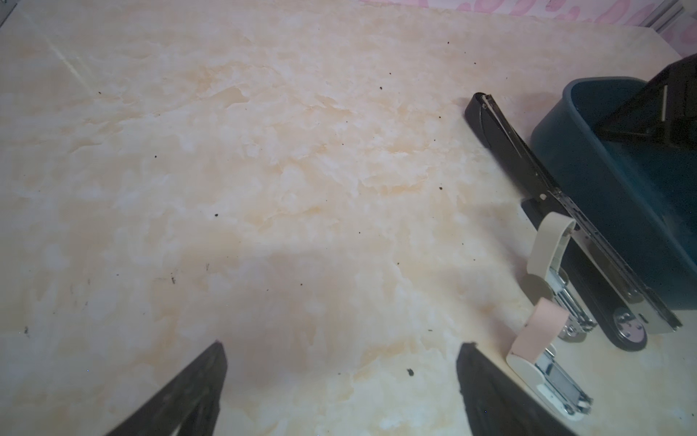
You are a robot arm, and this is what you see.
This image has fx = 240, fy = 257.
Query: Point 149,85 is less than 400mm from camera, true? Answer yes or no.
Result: Yes.
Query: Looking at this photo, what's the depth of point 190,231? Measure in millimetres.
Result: 217mm.
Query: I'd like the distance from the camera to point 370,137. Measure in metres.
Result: 0.289m.
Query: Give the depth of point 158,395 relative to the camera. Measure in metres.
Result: 0.069m.
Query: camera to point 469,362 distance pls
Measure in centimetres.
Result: 8.5cm.
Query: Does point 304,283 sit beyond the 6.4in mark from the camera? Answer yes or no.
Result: Yes.
